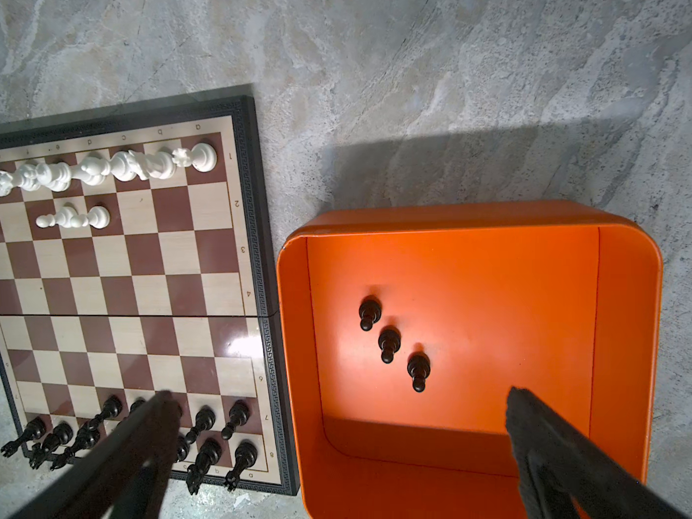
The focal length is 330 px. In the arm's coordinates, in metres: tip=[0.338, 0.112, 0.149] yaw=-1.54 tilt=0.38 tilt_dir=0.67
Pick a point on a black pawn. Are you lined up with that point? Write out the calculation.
Black pawn: pixel (36, 427)
Going straight down, the gripper lands at: (383, 263)
Offset right in the image ~ -0.320 m
Offset up in the image ~ -0.166 m
Image right, in the arm's axes = (cos(yaw), sin(yaw)) = (cos(-1.54), sin(-1.54)) = (0.031, -1.000)
Image up, in the arm's axes = (-sin(yaw), cos(yaw)) = (1.000, 0.031)
Move = offset right * image right + offset up * image up = -0.320 * (0.031, -1.000) + (-0.166) * (1.000, 0.031) = (-0.176, 0.315) m
New position = tip + move = (0.338, 0.112) + (-0.176, 0.315) = (0.162, 0.427) m
Length of the move = sqrt((-0.176)**2 + 0.315**2) = 0.361 m
Lined up (within 0.02 m)? 0.361 >= 0.02, so no
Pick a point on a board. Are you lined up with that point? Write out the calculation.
Board: pixel (134, 308)
Going straight down, the gripper lands at: (383, 263)
Offset right in the image ~ -0.197 m
Offset up in the image ~ -0.045 m
Image right, in the arm's axes = (cos(yaw), sin(yaw)) = (cos(-1.54), sin(-1.54)) = (0.031, -1.000)
Image up, in the arm's axes = (-sin(yaw), cos(yaw)) = (1.000, 0.031)
Move = offset right * image right + offset up * image up = -0.197 * (0.031, -1.000) + (-0.045) * (1.000, 0.031) = (-0.051, 0.196) m
New position = tip + move = (0.338, 0.112) + (-0.051, 0.196) = (0.287, 0.308) m
Length of the move = sqrt((-0.051)**2 + 0.196**2) = 0.203 m
Lined up (within 0.02 m)? 0.203 >= 0.02, so no
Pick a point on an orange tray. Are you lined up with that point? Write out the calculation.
Orange tray: pixel (519, 290)
Going straight down, the gripper lands at: (383, 263)
Offset right in the image ~ 0.086 m
Offset up in the image ~ -0.012 m
Image right, in the arm's axes = (cos(yaw), sin(yaw)) = (cos(-1.54), sin(-1.54)) = (0.031, -1.000)
Image up, in the arm's axes = (-sin(yaw), cos(yaw)) = (1.000, 0.031)
Move = offset right * image right + offset up * image up = 0.086 * (0.031, -1.000) + (-0.012) * (1.000, 0.031) = (-0.009, -0.086) m
New position = tip + move = (0.338, 0.112) + (-0.009, -0.086) = (0.329, 0.026) m
Length of the move = sqrt((-0.009)**2 + (-0.086)**2) = 0.086 m
Lined up (within 0.02 m)? 0.086 >= 0.02, so no
